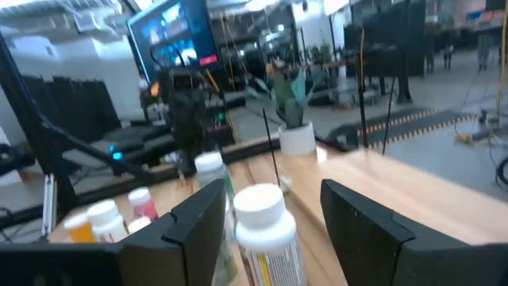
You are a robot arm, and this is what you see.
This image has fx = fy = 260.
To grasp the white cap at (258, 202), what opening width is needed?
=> 1.9 in
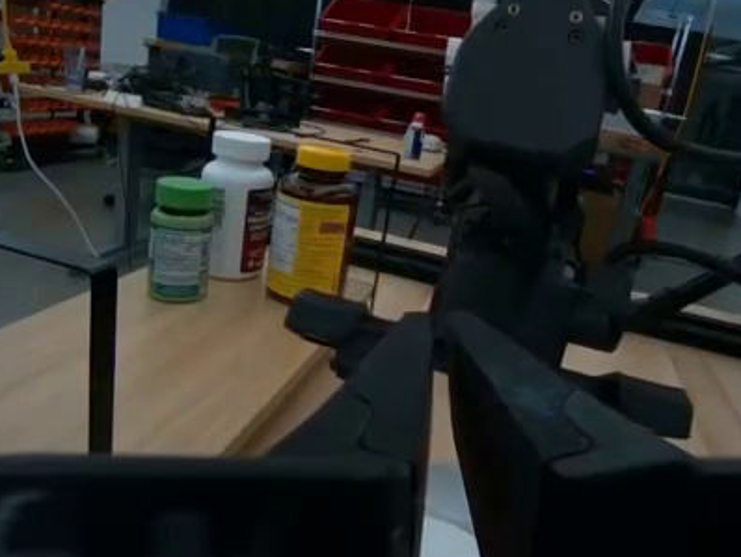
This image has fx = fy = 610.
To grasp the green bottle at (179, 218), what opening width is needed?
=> 1.7 in
